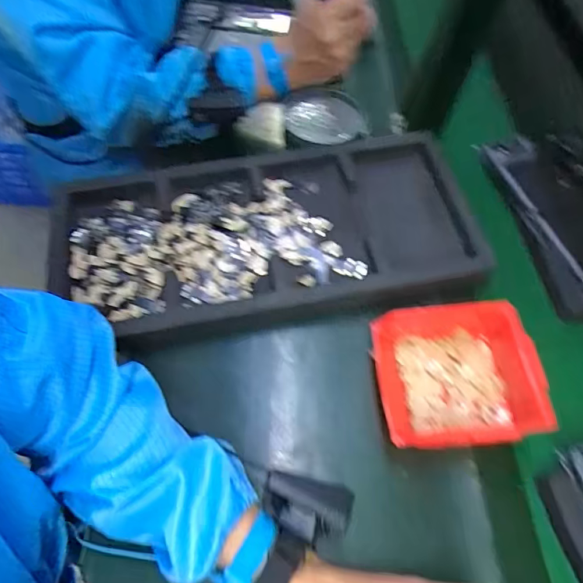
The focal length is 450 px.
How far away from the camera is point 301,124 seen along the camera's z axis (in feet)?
2.192

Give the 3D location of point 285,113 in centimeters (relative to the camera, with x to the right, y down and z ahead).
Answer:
(-0.9, -26.8, 67.8)

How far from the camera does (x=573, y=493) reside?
15.74 inches

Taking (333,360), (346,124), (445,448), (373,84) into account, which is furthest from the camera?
(373,84)

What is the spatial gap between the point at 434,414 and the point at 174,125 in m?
0.462

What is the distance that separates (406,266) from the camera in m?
0.504

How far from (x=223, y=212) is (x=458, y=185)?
300 mm

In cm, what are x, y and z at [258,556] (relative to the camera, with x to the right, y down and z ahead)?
(-2.4, 19.7, 33.6)

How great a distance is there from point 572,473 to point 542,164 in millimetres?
416

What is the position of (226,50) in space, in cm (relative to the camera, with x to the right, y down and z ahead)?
(-8.4, -31.3, 58.4)

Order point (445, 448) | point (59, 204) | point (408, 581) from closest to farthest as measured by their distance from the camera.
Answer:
1. point (408, 581)
2. point (445, 448)
3. point (59, 204)

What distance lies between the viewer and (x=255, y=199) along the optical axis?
572 millimetres

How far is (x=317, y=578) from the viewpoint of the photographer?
33.7cm

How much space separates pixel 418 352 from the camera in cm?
46.7

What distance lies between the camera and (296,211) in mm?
555

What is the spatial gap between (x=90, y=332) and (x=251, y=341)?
0.164m

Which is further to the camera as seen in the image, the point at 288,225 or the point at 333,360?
the point at 288,225

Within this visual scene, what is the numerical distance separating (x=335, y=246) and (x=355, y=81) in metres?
0.547

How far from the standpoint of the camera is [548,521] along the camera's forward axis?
39.6 cm

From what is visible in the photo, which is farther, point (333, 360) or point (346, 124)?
point (346, 124)

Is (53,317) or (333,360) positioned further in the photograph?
(333,360)

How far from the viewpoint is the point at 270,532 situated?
340mm

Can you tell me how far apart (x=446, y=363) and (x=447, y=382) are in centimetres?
1.9
